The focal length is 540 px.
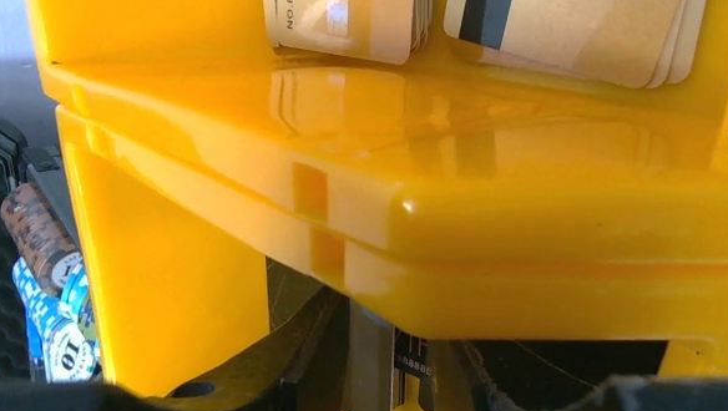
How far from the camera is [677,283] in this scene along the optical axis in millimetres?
63

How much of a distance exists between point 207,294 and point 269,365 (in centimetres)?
10.7

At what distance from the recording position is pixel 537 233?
0.197 ft

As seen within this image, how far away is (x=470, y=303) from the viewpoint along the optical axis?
65mm

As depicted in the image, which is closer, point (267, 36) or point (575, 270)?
point (575, 270)

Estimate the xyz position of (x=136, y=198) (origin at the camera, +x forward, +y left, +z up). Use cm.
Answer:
(15.7, 6.5, 0.2)

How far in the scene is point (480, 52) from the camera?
133mm

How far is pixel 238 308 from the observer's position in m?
0.197

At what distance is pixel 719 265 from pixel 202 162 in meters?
0.079

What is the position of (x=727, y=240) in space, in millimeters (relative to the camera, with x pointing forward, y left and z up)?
(60, -42, -4)

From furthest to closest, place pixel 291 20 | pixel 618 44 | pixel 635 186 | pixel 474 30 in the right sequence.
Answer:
pixel 291 20 → pixel 474 30 → pixel 618 44 → pixel 635 186

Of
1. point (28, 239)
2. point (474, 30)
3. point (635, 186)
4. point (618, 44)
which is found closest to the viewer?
point (635, 186)

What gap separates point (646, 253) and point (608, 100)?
6.4cm

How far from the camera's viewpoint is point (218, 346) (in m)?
0.193

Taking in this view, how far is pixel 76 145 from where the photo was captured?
145 mm

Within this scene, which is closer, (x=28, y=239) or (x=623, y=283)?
(x=623, y=283)

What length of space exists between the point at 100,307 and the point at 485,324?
13.5cm

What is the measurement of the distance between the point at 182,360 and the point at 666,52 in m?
0.168

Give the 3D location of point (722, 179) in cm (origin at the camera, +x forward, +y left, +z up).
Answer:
(5.9, -4.1, 0.3)

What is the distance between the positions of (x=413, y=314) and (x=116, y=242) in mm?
120

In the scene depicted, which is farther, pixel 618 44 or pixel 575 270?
pixel 618 44

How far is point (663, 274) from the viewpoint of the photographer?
0.062 meters

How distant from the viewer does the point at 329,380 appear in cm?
10.6
